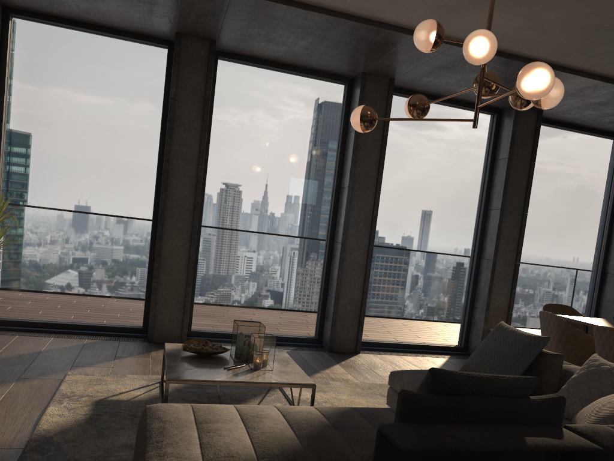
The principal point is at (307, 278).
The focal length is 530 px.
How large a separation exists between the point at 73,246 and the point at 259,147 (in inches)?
84.7

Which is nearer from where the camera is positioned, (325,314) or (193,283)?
(193,283)

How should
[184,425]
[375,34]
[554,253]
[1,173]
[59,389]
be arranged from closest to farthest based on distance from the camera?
1. [184,425]
2. [59,389]
3. [375,34]
4. [1,173]
5. [554,253]

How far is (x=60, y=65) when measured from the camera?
506 cm

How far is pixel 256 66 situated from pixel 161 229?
199 centimetres

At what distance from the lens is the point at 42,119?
5072 millimetres

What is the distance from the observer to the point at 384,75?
221 inches

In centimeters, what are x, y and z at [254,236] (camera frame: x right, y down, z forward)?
(-57, -47, 575)

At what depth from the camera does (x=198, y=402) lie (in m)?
3.66

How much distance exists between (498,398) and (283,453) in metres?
0.92

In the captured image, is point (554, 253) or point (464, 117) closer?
point (464, 117)

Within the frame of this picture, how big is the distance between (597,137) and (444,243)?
2.54 metres

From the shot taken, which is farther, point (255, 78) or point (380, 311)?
point (380, 311)

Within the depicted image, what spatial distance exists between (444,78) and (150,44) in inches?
118

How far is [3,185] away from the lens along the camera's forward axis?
16.6ft

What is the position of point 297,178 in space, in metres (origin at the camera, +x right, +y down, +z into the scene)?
(-0.11, -1.10, 5.81)

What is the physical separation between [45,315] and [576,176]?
647cm

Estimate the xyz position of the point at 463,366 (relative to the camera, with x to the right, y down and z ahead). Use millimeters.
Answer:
(1144, 639, 3879)

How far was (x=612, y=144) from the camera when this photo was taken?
689 cm

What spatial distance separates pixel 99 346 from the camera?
4.91 m

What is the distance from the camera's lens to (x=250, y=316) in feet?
19.2

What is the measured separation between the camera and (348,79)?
5794 millimetres

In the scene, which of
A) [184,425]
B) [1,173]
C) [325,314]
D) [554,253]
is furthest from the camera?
[554,253]
